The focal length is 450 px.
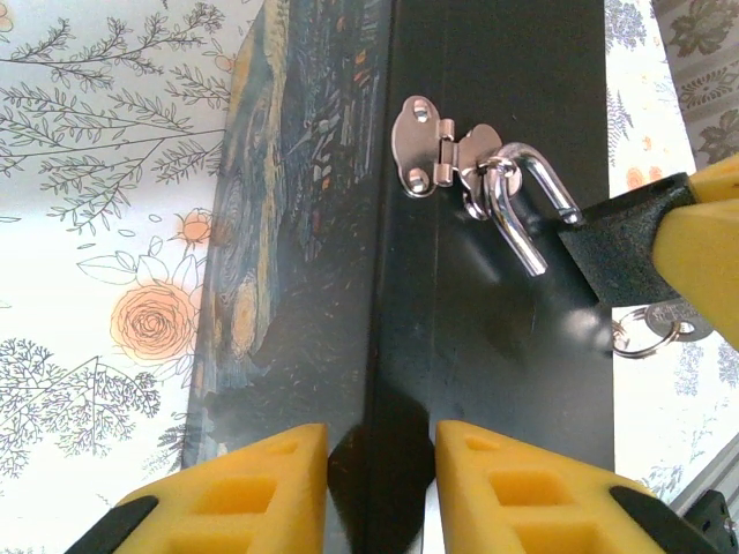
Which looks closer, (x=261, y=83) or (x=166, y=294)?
(x=261, y=83)

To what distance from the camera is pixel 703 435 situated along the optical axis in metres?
0.472

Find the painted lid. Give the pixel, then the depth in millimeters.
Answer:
(293,231), 129 millimeters

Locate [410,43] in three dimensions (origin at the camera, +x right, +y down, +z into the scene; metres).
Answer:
(0.008, -0.051, 0.098)

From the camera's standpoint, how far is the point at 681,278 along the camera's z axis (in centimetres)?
10.0

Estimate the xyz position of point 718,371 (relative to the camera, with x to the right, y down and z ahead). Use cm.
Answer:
(39.1, 10.6, 50.3)

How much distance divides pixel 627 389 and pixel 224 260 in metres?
0.389

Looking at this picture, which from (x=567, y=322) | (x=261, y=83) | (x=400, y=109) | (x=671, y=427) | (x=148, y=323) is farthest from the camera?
(x=671, y=427)

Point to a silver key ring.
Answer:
(644,334)

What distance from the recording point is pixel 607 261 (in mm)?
119

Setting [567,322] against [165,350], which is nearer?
[567,322]

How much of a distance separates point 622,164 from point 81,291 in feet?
1.568

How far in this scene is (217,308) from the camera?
0.200 m

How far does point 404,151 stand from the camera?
0.306ft

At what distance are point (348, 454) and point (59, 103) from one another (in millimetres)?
234

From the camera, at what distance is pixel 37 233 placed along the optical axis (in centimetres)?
20.9

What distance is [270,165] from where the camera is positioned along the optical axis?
0.518 ft

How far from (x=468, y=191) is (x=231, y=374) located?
111 mm

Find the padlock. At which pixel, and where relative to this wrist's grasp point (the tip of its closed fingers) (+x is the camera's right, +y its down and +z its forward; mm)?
(610, 249), offset (60, -42, 23)

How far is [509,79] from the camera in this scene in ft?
0.385
